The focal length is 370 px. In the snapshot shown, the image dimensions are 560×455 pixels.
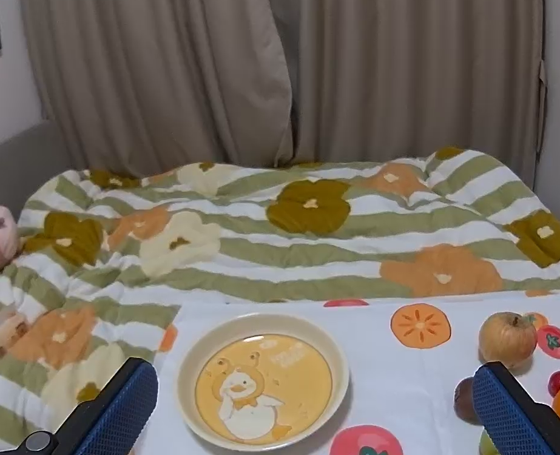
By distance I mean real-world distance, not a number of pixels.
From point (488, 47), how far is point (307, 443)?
4.803ft

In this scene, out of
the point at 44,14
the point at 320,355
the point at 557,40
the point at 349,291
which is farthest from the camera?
the point at 44,14

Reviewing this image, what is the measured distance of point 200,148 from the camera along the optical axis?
4.782 feet

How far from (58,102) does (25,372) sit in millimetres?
1248

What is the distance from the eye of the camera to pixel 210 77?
4.288 feet

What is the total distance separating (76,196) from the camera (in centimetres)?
124.0

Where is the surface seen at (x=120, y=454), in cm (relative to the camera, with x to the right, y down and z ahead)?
(-4.5, 6.0, 8.2)

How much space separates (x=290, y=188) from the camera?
47.29 inches

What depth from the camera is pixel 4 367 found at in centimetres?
64.1

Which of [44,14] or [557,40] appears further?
[44,14]

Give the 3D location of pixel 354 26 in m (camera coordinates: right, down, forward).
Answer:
(0.248, -0.730, 1.193)

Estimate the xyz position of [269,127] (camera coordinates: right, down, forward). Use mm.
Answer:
(-42, -355, 1302)

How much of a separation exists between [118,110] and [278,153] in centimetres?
73.3

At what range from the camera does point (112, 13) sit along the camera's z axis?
1.241m

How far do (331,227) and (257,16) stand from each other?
738 mm

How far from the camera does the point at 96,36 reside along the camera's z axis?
1.263 meters

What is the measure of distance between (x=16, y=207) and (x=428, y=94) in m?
1.600

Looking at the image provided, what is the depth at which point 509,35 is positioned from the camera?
1.111 m

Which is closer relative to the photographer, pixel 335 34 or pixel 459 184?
pixel 459 184

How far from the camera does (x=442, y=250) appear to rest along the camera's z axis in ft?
2.831

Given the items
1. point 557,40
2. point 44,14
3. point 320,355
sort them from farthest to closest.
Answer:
point 44,14 > point 557,40 > point 320,355

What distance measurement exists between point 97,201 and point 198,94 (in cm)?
55.5

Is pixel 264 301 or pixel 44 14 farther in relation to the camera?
pixel 44 14
